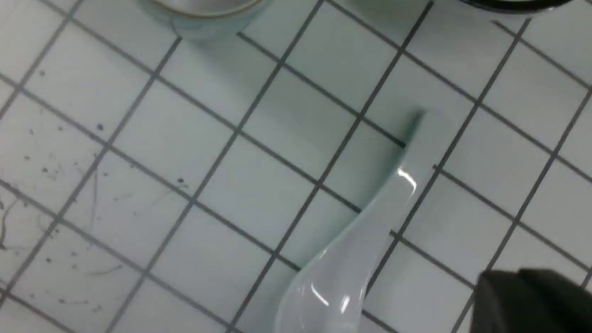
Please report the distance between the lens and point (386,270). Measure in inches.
I'd say 12.9 inches.
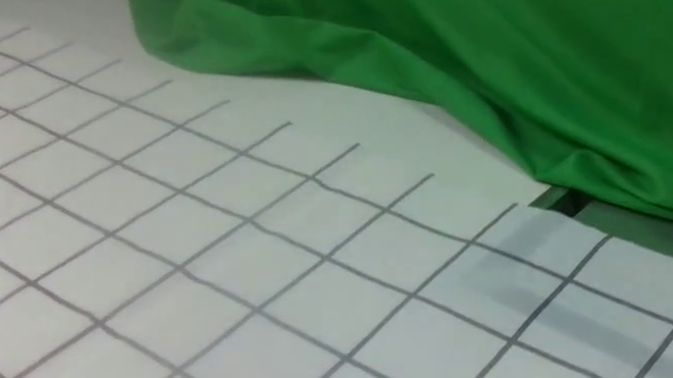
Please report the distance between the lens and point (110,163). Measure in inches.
I'd say 19.0 inches.
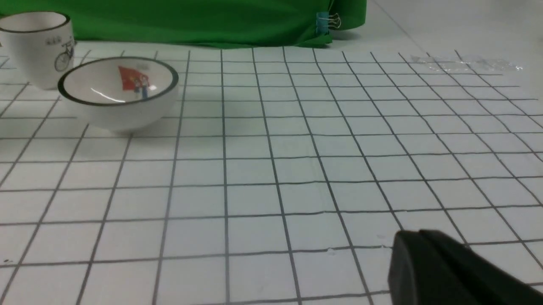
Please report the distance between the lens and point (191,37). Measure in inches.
I'd say 24.1 inches.
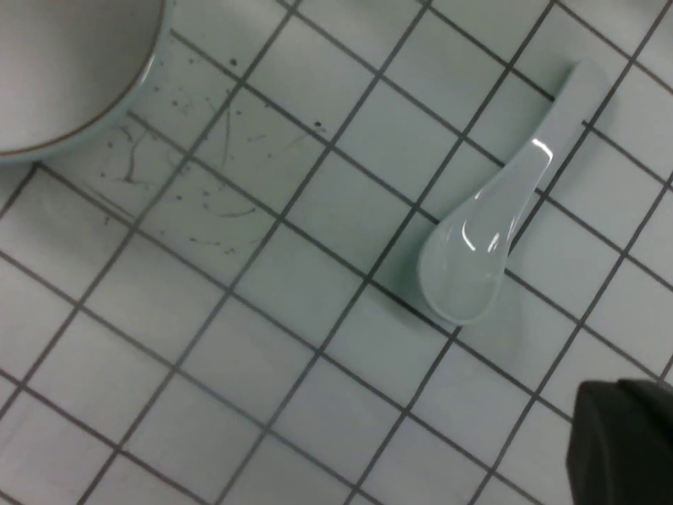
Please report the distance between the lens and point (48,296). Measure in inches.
I'd say 11.0 inches.
